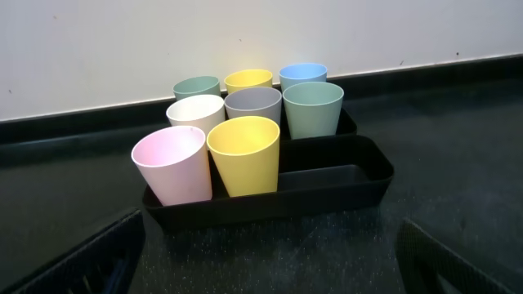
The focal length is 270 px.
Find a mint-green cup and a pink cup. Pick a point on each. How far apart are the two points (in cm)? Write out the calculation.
Mint-green cup: at (313, 98), depth ≈ 37.1 cm
Pink cup: at (178, 178), depth ≈ 24.8 cm
Difference across the image ≈ 18.2 cm
Depth difference = 37.1 - 24.8 = 12.3 cm
Straight-line distance = √(difference across the image² + depth difference²) = √(18.2² + 12.3²) = 22.0 cm
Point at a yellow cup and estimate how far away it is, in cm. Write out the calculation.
Position in the image: (243, 138)
Edge pixels: (241, 116), (250, 193)
Size in the image = √((250 - 241)² + (193 - 116)²) = 78 px
Actual size ≈ 8.6 cm
Distance = focal length × actual size / size in the image = 270 × 8.6 / 78 = 29.8 cm
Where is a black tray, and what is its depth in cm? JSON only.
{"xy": [337, 170], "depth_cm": 33.2}
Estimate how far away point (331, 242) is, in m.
0.254
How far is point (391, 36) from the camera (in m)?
0.452
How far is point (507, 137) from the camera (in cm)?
35.7
